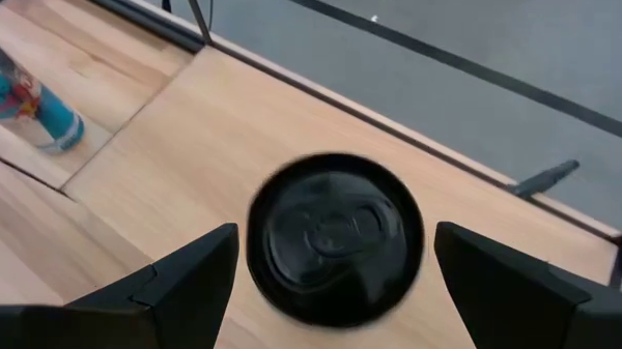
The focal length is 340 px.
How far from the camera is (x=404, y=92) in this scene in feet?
4.677

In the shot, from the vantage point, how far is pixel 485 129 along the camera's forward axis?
133.0 cm

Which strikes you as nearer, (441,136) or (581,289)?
(581,289)

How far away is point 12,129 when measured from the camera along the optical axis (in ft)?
1.045

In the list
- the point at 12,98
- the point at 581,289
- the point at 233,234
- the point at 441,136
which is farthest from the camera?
the point at 441,136

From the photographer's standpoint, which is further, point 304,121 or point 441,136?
point 441,136

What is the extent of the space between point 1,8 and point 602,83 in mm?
1914

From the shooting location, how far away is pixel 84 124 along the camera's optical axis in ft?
1.226

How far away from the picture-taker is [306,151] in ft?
0.973

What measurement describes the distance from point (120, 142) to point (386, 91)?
1.269 metres

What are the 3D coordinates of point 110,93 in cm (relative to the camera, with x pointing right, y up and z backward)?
(-23.5, 9.5, -39.2)

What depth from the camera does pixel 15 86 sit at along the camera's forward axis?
289mm

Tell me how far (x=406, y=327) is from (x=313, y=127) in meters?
0.178

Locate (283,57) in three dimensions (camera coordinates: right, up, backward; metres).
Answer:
(-0.125, 0.534, -1.538)

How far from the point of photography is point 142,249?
0.266 m

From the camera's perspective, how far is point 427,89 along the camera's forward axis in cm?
143.0

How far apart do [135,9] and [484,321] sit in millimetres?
505
